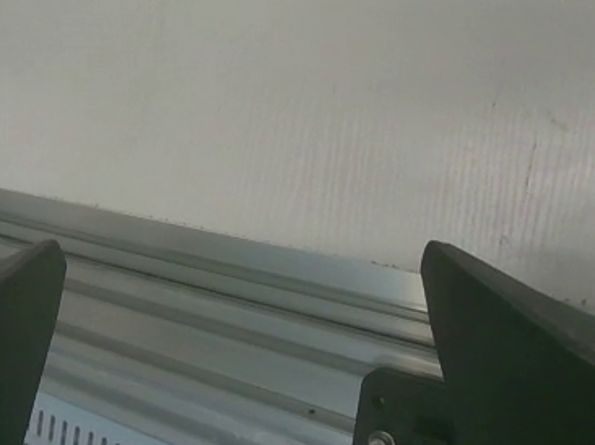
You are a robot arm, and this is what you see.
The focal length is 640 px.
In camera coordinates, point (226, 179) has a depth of 0.37 metres.
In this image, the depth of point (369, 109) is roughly 0.33 metres.
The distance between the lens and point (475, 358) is 0.12 metres.
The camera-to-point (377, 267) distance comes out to 0.33 metres.
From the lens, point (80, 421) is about 0.41 metres away.
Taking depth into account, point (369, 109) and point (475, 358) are 0.23 metres apart.
